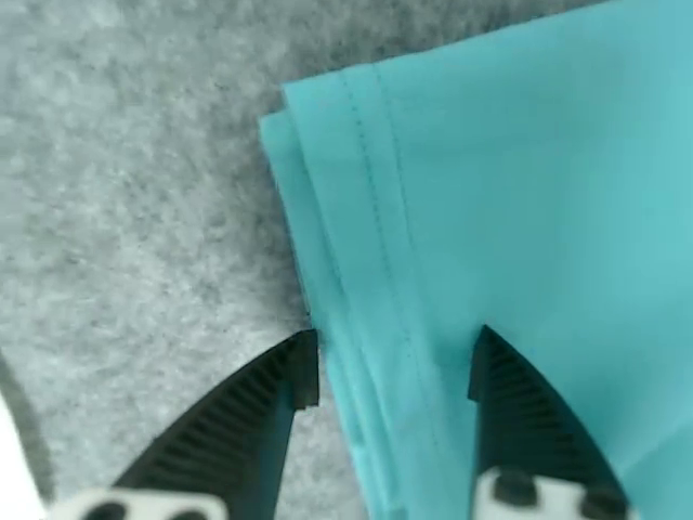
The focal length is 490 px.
Distance of the teal shirt near (x=509, y=195) from the lens? (Unit: cm) Roughly is fine. Leave out the unit.
Answer: 11
how far away is the teal shirt near (x=509, y=195) from point (x=341, y=86)
(Unit: cm) Roughly is fine. Leave out the unit.
Answer: 4
Could you estimate how far point (x=341, y=86) is from the camera? (Unit: cm) Roughly is fine. Leave out the unit.
Answer: 10
Could you check if point (x=263, y=324) is closer to the camera than 30 cm? Reply YES or NO.
Answer: YES
